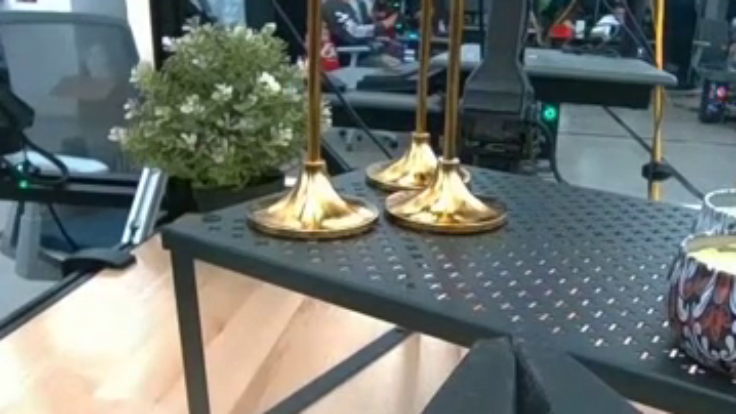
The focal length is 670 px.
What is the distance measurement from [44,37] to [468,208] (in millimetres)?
816

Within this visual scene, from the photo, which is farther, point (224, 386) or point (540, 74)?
point (540, 74)

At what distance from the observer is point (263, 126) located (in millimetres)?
589

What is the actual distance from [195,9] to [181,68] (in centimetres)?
18.4

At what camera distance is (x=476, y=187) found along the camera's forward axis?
0.422 m

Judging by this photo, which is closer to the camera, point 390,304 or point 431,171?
point 390,304

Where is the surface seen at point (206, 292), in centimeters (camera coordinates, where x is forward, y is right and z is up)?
(59.9, -13.9, -7.5)

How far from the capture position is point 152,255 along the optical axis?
68.1 cm

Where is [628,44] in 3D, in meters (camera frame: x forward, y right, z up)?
(1.517, 0.613, 0.383)

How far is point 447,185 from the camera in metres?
0.351

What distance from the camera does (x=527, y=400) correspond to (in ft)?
0.269

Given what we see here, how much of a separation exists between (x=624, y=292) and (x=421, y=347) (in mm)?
252

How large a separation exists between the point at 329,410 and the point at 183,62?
1.091 ft

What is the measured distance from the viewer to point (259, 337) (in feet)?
1.699

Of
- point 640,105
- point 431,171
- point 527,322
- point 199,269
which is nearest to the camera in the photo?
point 527,322

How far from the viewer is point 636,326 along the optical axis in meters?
0.235

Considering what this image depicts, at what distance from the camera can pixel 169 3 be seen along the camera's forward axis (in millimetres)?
736

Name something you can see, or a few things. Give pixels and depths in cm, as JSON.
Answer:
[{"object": "shelf", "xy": [599, 273], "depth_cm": 28.7}]
